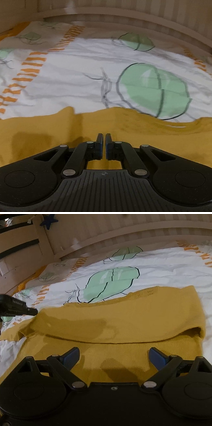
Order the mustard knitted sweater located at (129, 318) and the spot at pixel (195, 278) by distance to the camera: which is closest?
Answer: The mustard knitted sweater located at (129, 318), it seems.
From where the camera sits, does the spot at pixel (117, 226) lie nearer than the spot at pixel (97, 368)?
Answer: No
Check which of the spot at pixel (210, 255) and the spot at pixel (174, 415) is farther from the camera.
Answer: That's the spot at pixel (210, 255).
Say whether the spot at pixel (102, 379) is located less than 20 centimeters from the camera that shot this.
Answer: Yes
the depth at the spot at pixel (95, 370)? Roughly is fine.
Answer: Maybe 15 centimeters.
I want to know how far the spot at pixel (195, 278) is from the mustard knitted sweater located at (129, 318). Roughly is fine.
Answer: ~22 centimeters
